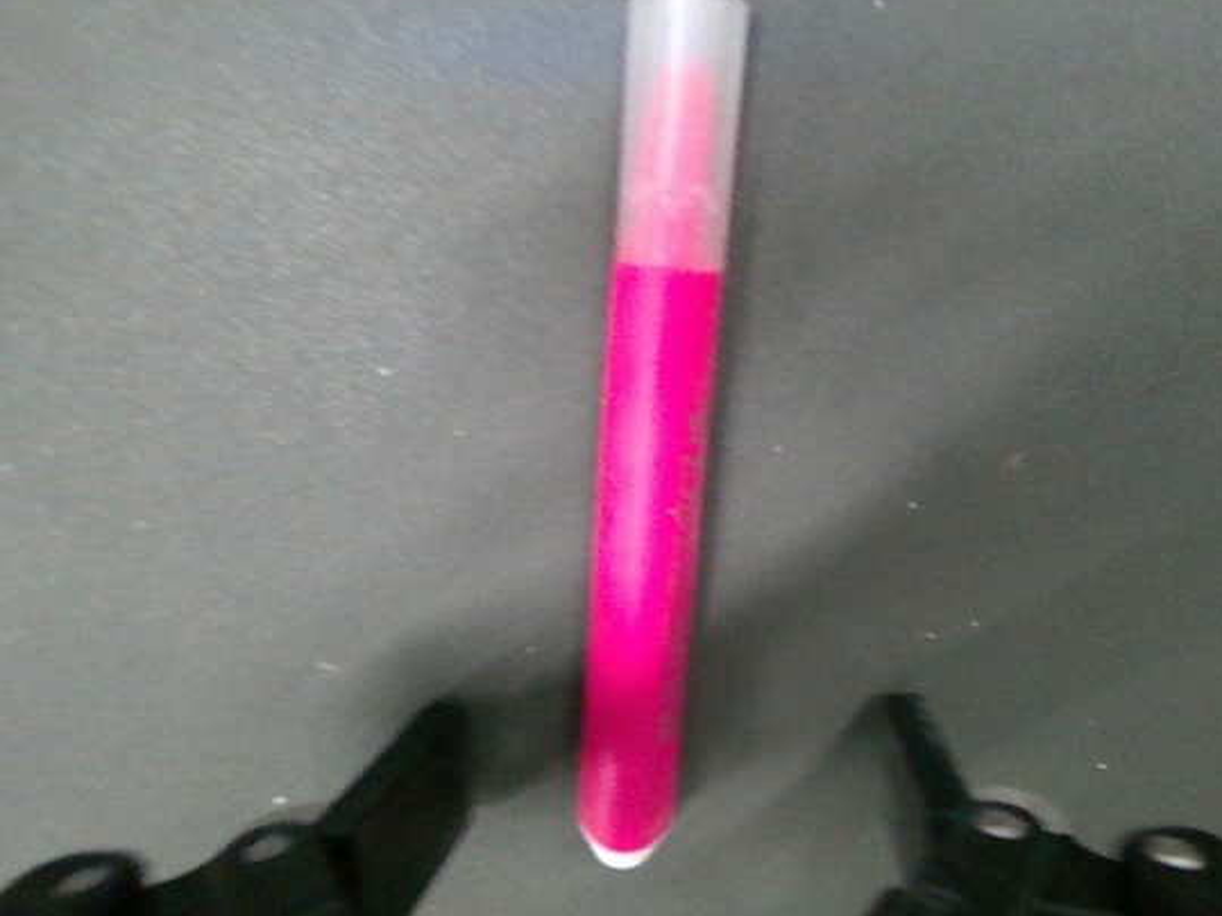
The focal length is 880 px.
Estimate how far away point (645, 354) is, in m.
0.12
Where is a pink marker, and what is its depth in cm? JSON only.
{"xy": [688, 28], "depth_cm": 11.6}
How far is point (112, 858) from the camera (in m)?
0.10
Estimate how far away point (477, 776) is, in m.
0.15
